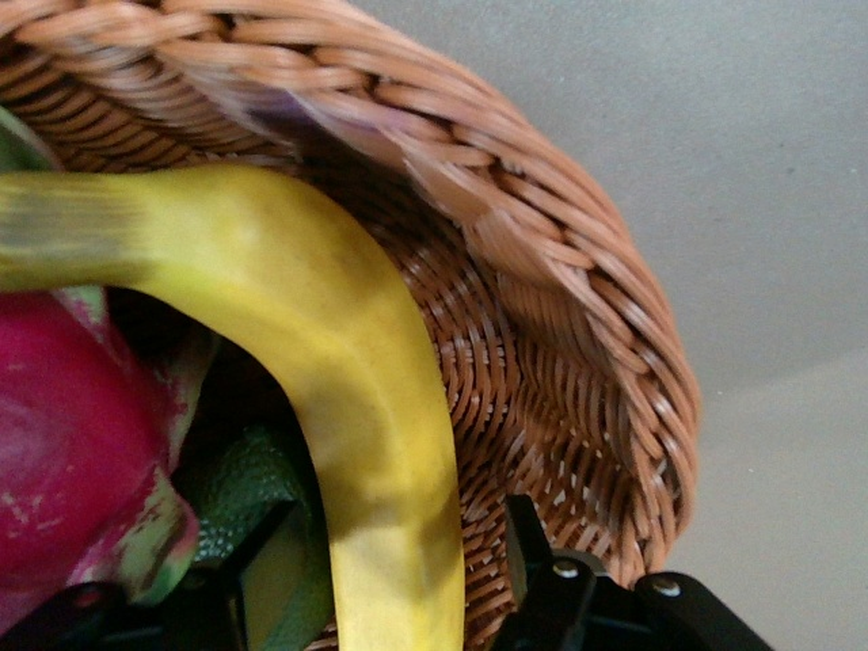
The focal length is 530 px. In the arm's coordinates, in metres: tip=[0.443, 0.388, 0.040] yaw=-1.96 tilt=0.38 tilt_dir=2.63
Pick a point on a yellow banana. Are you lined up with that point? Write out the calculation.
Yellow banana: pixel (239, 244)
Going straight down, the gripper lands at: (402, 518)
Error right in the image ≈ -0.024 m
Error up in the image ≈ 0.098 m
Image right, in the arm's axes = (cos(yaw), sin(yaw)) = (cos(-1.96), sin(-1.96)) = (-0.379, -0.925)
Image up, in the arm's axes = (-sin(yaw), cos(yaw)) = (0.925, -0.379)
Move = error right × image right + error up × image up = -0.024 × (-0.379, -0.925) + 0.098 × (0.925, -0.379) = (0.100, -0.015) m
Goal = tip + move = (0.443, 0.388) + (0.100, -0.015) = (0.543, 0.373) m
Distance to move = √(0.100² + (-0.015)²) = 0.101 m
Lined up (within 0.02 m)? 0.101 ≥ 0.02, so no
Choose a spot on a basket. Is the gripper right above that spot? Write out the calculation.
Basket: pixel (571, 385)
Going straight down, the gripper lands at: (402, 518)
Error right in the image ≈ 0.048 m
Error up in the image ≈ 0.050 m
Image right, in the arm's axes = (cos(yaw), sin(yaw)) = (cos(-1.96), sin(-1.96)) = (-0.379, -0.925)
Image up, in the arm's axes = (-sin(yaw), cos(yaw)) = (0.925, -0.379)
Move = error right × image right + error up × image up = 0.048 × (-0.379, -0.925) + 0.050 × (0.925, -0.379) = (0.028, -0.063) m
Goal = tip + move = (0.443, 0.388) + (0.028, -0.063) = (0.471, 0.325) m
Distance to move = √(0.028² + (-0.063)²) = 0.069 m
Lined up (within 0.02 m)? 0.069 ≥ 0.02, so no
